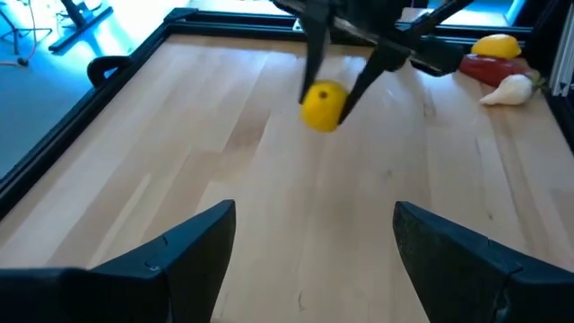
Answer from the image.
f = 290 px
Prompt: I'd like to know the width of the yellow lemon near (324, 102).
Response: ~38 millimeters

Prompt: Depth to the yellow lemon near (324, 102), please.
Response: ~281 millimeters

